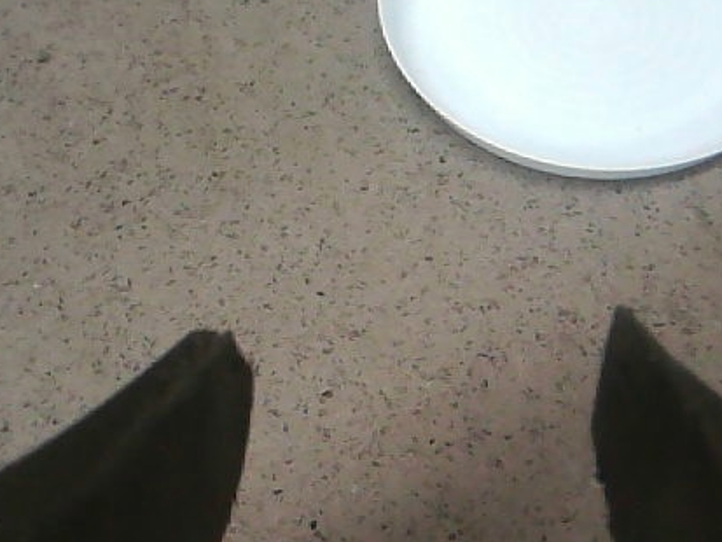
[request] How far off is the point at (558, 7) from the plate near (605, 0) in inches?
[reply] 0.8
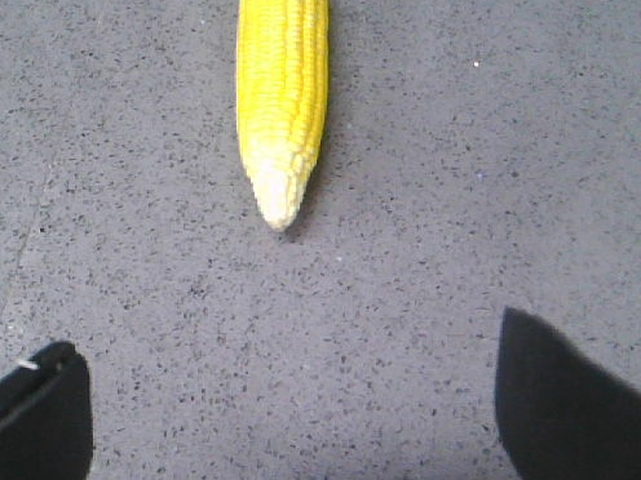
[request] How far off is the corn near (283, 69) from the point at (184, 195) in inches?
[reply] 3.1
